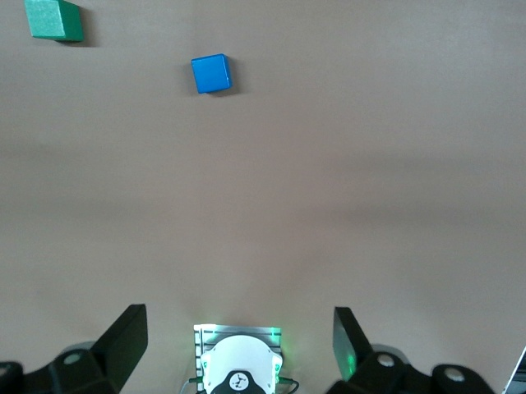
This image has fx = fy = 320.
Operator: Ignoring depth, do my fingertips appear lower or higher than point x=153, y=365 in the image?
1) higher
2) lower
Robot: 1) higher
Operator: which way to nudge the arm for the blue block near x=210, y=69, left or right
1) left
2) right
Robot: 1) left
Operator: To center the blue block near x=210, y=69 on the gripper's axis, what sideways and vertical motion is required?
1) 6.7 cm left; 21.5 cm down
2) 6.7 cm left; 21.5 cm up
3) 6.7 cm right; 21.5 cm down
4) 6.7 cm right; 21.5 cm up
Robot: 2) 6.7 cm left; 21.5 cm up
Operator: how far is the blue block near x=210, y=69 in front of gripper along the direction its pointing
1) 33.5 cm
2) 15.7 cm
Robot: 1) 33.5 cm
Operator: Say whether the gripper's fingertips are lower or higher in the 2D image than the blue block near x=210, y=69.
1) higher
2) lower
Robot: 2) lower
